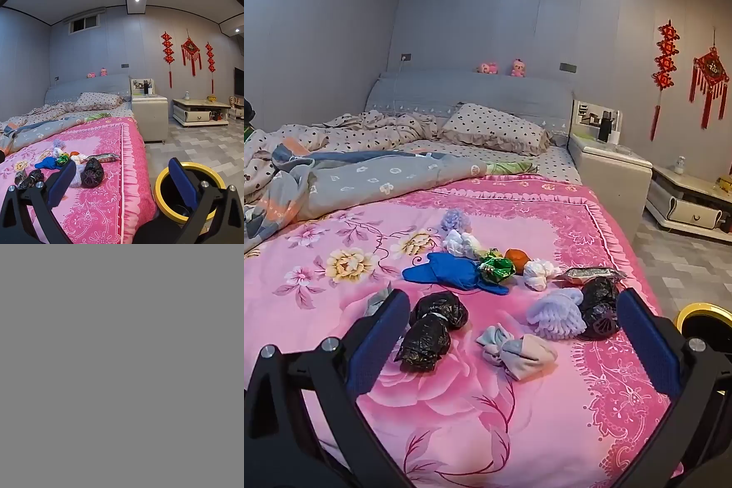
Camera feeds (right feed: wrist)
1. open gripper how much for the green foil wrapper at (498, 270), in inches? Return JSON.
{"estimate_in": 2.1}
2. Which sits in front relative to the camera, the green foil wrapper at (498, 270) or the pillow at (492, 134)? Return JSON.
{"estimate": "green foil wrapper"}
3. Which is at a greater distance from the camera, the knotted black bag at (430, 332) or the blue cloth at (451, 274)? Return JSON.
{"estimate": "blue cloth"}
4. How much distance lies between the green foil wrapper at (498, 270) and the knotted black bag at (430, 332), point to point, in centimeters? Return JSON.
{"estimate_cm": 16.4}
